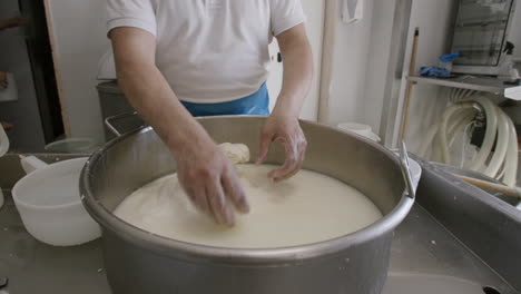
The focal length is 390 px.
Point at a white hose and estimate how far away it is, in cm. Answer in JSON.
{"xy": [492, 135], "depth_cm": 221.1}
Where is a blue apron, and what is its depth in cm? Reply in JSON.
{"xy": [234, 106], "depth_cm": 116.2}
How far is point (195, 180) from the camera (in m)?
0.60
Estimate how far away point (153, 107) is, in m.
0.72
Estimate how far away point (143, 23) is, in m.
0.90
